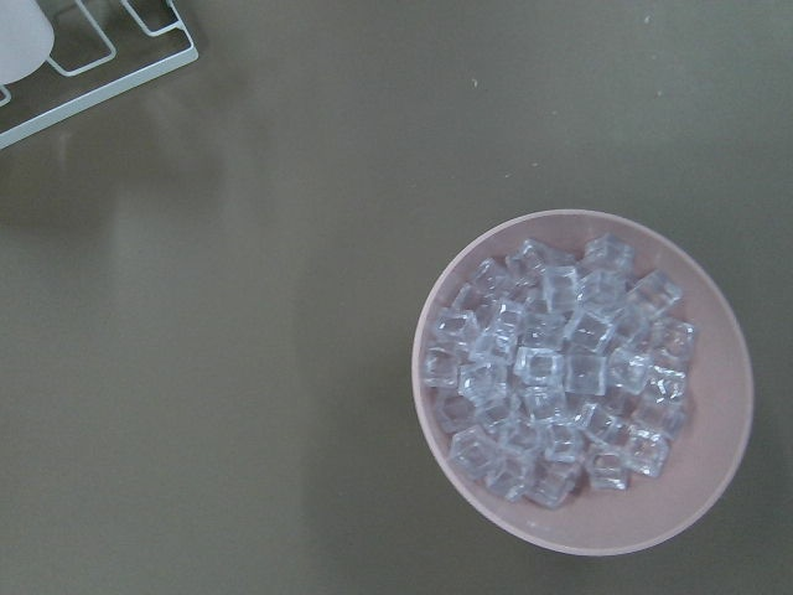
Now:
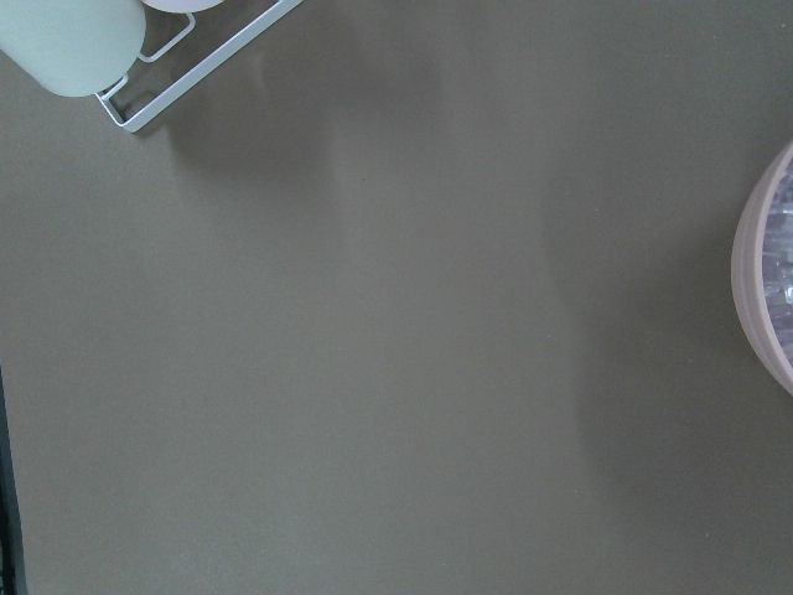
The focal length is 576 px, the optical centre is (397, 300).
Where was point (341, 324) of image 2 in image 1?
[92, 380]
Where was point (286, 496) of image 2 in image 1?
[3, 548]
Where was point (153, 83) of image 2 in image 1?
out of view
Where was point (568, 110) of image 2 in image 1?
[327, 217]
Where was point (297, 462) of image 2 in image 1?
[21, 514]
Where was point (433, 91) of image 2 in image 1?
[215, 185]
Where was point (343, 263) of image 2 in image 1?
[106, 324]
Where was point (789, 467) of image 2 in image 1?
[481, 552]
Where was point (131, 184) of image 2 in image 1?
out of view
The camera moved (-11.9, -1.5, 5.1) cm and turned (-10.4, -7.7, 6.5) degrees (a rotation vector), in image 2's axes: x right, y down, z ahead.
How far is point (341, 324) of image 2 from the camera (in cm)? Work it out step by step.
In image 1: (92, 380)
Lens distortion: small
With the camera's turn undone = (92, 380) rotated by (10.4, 7.7, -6.5) degrees = (193, 301)
Disparity in x = 193 − 341 = -148 px
Pixels from centre = 193 − 397 = -204 px
Depth = (focal length × move right − pixels from centre × move ahead) / disparity = (576 × (-11.9) − (-204) × 5.1) / (-148) = (-6854.4 − (-1040.4)) / (-148) = -5814 / (-148) = 39.3 cm
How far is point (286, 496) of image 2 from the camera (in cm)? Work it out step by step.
In image 1: (3, 548)
Lens distortion: small
With the camera's turn undone = (3, 548) rotated by (10.4, 7.7, -6.5) degrees = (147, 452)
Disparity in x = 147 − 286 = -139 px
Pixels from centre = 147 − 397 = -250 px
Depth = (focal length × move right − pixels from centre × move ahead) / disparity = (576 × (-11.9) − (-250) × 5.1) / (-139) = (-6854.4 − (-1275)) / (-139) = -5579.4 / (-139) = 40.1 cm
